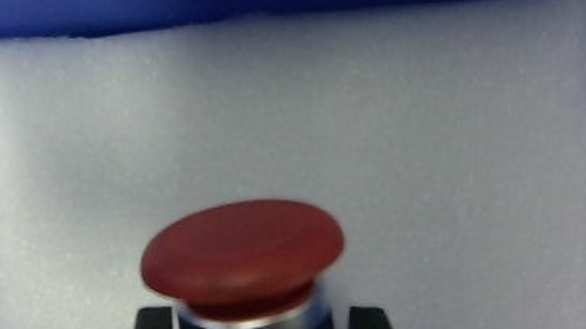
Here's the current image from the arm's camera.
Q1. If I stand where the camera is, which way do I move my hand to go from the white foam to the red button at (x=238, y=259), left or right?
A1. Left

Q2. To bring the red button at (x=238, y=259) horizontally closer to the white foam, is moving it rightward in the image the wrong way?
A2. No

